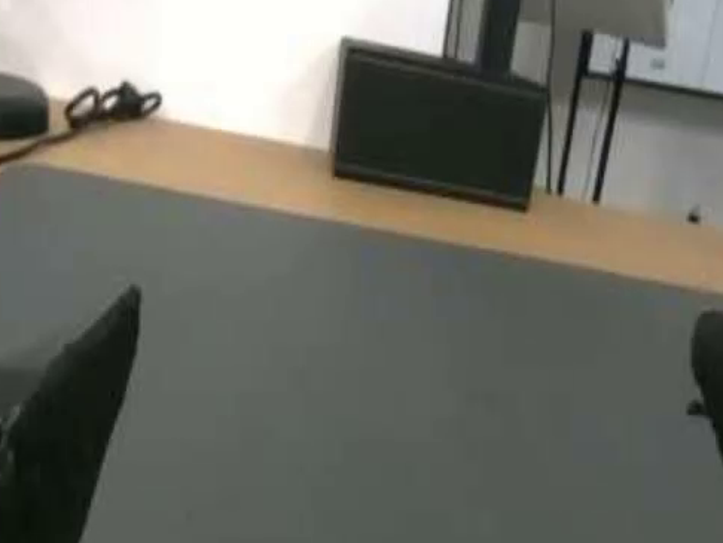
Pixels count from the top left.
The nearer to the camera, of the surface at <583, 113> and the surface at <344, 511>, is the surface at <344, 511>.
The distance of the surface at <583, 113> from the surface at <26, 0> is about 255.7 cm.
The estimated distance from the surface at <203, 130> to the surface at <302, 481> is 58.3 cm.
